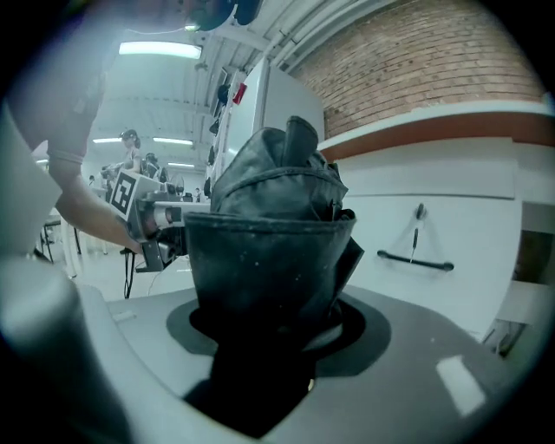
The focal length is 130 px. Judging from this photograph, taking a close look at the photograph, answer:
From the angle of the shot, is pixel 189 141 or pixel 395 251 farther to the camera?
pixel 189 141

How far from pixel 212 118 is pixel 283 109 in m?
3.34

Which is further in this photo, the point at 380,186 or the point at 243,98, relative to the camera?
the point at 243,98

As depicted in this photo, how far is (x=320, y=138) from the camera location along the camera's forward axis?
780 mm

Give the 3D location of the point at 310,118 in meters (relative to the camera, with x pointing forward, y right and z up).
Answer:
(0.709, 0.204, 0.642)

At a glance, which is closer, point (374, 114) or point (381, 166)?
point (381, 166)

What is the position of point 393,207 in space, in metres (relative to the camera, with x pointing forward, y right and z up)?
(0.165, 0.179, 0.017)

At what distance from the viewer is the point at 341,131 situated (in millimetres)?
765

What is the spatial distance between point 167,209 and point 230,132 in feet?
2.94

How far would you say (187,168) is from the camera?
15.770 feet

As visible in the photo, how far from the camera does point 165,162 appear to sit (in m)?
4.10

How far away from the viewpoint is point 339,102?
736mm

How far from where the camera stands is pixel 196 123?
9.123 feet

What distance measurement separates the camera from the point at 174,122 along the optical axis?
2531 millimetres

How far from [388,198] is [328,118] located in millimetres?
1029

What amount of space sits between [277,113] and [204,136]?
4.33 metres

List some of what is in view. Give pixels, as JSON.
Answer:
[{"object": "umbrella", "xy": [269, 247]}]

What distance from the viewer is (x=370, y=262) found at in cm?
19.4
